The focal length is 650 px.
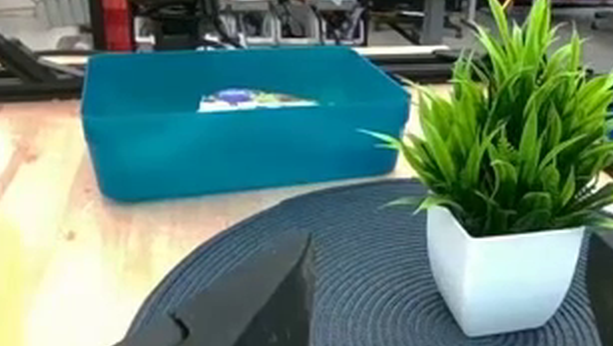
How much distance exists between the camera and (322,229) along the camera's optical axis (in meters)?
0.461

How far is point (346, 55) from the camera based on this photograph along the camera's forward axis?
646 mm

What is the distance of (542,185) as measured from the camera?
11.97 inches

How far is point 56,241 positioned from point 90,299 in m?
0.077

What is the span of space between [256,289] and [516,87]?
250 millimetres

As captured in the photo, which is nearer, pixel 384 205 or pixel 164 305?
pixel 164 305

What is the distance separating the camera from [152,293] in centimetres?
40.2

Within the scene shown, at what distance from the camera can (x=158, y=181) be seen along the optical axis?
0.497m

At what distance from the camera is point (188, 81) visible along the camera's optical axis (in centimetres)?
63.8

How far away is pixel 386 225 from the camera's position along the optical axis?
0.462 metres

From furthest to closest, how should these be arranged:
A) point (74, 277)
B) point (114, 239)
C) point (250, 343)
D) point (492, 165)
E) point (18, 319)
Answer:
point (114, 239), point (74, 277), point (18, 319), point (492, 165), point (250, 343)

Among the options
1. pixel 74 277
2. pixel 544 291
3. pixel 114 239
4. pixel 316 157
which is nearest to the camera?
pixel 544 291

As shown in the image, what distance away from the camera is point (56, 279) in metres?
0.418

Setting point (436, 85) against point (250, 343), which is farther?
point (436, 85)

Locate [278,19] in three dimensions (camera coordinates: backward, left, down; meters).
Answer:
(-2.303, 0.093, -0.545)

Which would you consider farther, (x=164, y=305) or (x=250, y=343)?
(x=164, y=305)

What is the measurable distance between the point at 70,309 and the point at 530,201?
26.3 centimetres

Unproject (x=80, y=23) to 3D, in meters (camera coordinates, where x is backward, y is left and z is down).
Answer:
(-2.809, 0.928, -0.628)

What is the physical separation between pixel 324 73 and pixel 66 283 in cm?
33.7

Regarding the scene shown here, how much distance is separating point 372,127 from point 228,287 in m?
0.438

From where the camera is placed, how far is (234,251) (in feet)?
1.437

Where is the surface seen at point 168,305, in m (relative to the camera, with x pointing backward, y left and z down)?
(-0.388, 0.077, 0.075)
